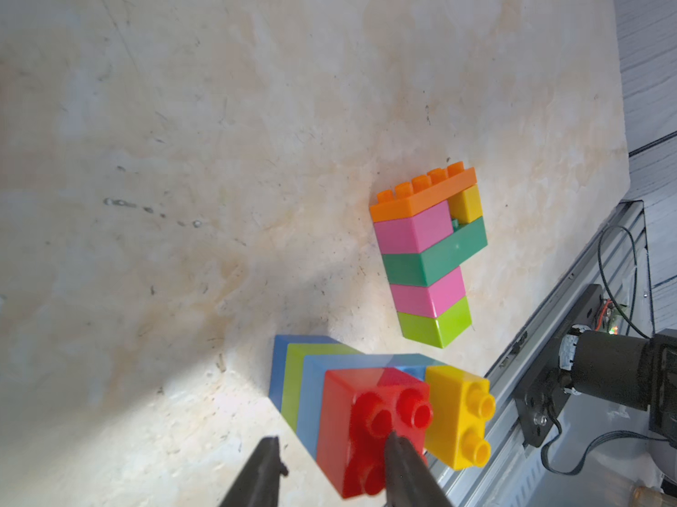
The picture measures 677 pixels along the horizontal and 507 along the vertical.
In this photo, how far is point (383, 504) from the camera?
193mm

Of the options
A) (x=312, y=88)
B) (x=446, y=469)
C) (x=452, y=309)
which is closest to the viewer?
(x=312, y=88)

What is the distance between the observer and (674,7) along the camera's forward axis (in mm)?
412

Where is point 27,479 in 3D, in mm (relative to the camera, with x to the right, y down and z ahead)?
(-109, 74, 96)

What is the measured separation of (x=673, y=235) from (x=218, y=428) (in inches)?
26.29

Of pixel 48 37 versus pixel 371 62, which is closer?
pixel 48 37

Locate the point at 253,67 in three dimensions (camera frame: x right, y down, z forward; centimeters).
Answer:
(-3.9, -7.9, 14.2)

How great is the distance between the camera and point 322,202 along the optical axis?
164 mm

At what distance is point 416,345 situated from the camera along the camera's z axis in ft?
0.680

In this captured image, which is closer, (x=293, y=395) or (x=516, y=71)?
(x=293, y=395)

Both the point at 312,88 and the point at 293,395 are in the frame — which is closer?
the point at 293,395

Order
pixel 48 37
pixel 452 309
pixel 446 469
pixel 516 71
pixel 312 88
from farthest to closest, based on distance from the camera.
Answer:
1. pixel 516 71
2. pixel 446 469
3. pixel 452 309
4. pixel 312 88
5. pixel 48 37

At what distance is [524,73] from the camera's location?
28.1 centimetres

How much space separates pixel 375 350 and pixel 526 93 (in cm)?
25.1

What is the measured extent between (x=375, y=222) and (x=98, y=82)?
0.136 m

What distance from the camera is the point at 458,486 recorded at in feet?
0.774

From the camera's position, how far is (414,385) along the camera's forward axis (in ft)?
0.309

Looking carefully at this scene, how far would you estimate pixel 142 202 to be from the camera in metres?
0.117

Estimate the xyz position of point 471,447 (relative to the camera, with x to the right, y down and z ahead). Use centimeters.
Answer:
(4.8, 6.7, 11.0)

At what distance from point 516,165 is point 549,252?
0.104 m

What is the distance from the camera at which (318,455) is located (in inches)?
3.68

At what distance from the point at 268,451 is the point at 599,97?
48.8cm

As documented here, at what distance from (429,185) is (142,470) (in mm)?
182
